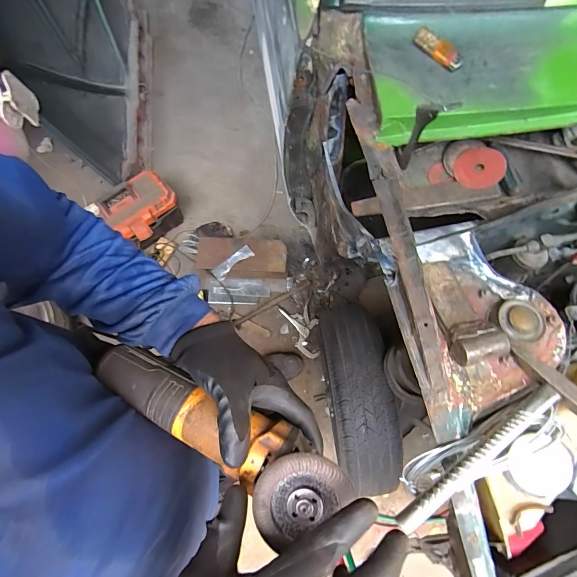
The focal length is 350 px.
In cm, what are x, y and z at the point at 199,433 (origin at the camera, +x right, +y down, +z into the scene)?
(-8.4, 13.7, 31.8)

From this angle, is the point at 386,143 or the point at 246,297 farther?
the point at 246,297

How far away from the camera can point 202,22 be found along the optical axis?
6.865ft

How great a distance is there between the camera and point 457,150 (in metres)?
0.65

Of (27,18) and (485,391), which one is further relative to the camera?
(27,18)

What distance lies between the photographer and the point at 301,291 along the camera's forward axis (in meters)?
1.50

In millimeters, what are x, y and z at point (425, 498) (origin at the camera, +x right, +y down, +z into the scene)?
(157, 243, 385)

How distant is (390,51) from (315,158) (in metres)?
0.28

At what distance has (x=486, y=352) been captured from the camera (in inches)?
17.33

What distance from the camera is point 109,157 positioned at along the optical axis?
4.834 feet

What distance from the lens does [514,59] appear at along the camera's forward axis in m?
0.53

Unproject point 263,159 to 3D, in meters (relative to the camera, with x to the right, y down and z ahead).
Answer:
(-0.131, -0.655, 1.840)

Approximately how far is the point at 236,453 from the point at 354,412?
543 millimetres

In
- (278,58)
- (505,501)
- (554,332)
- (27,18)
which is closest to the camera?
(505,501)

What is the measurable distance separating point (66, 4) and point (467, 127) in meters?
1.61

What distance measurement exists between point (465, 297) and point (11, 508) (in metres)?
0.53

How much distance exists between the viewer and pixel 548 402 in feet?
1.40

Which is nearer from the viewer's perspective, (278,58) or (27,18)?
(278,58)

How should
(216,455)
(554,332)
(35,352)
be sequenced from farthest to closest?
(554,332)
(216,455)
(35,352)

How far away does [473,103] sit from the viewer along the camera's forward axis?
1.698 feet

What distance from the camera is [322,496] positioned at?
0.892ft

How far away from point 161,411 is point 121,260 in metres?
0.15

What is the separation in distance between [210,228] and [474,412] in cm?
136.1
